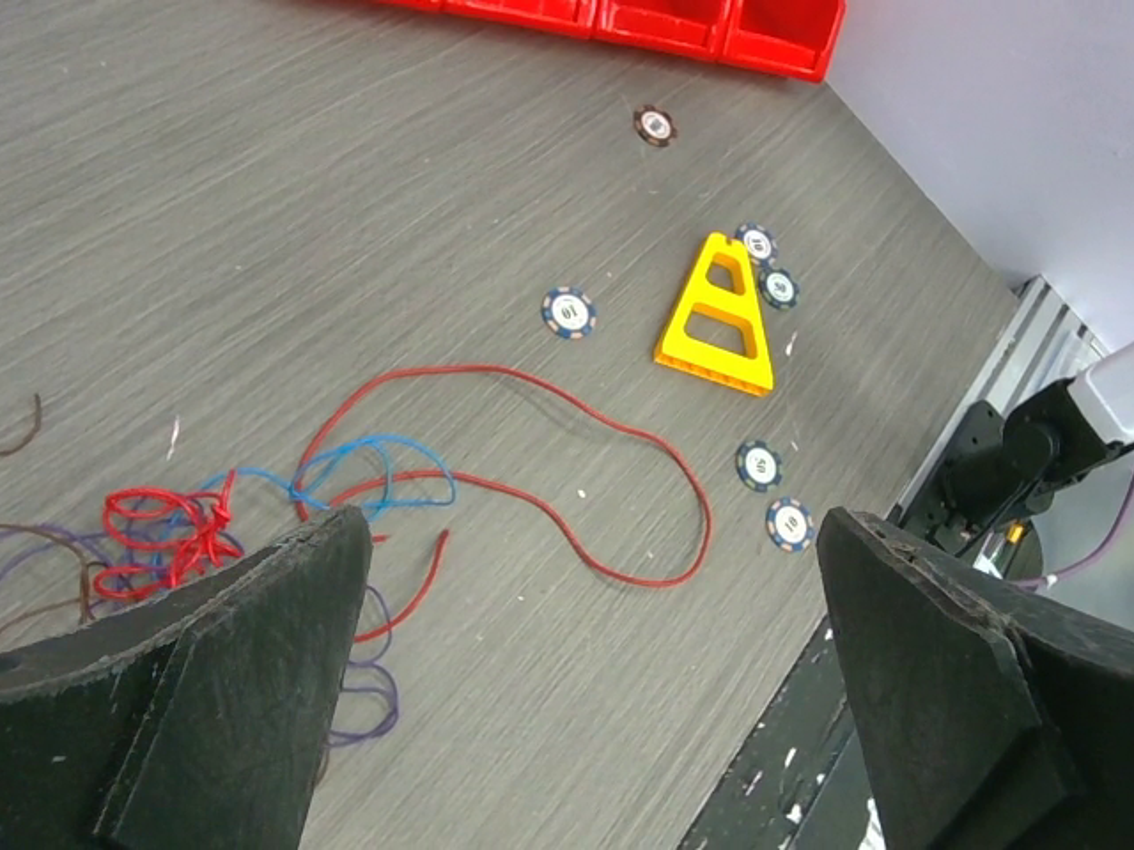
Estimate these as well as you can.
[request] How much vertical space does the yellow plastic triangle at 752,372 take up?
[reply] approximately 1.6 cm
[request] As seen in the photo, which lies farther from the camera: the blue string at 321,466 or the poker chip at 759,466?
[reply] the poker chip
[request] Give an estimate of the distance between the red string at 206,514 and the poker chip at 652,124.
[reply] approximately 46.1 cm
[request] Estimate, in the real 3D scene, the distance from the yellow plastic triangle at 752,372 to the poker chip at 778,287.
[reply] approximately 10.4 cm
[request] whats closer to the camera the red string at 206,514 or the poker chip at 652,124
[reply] the red string
